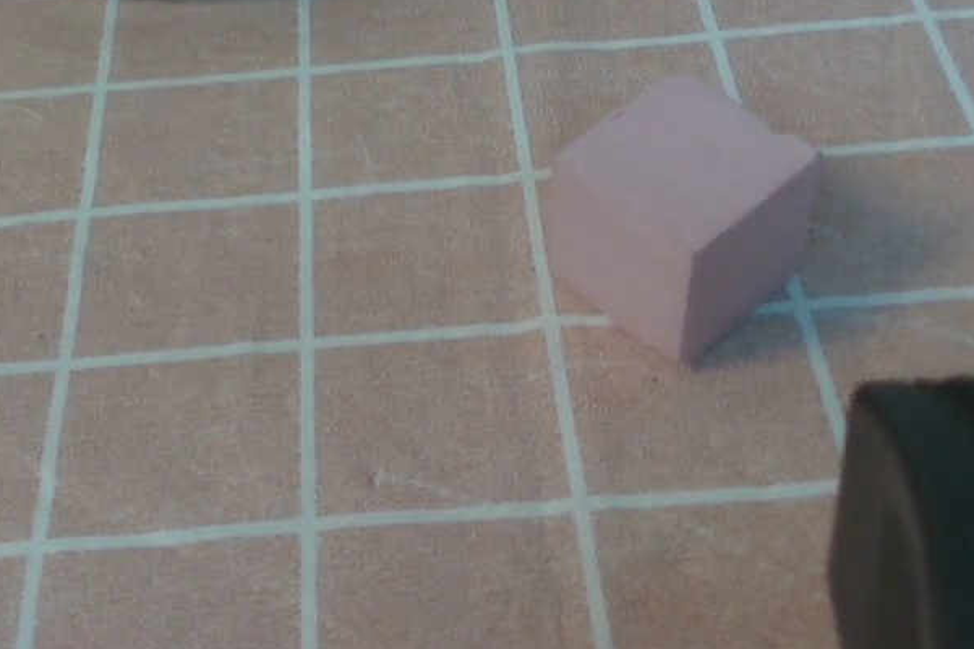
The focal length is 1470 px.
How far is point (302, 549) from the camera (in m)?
0.257
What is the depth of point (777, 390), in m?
0.273
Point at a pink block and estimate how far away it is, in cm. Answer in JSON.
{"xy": [679, 213], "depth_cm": 25.7}
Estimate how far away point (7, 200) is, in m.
0.323
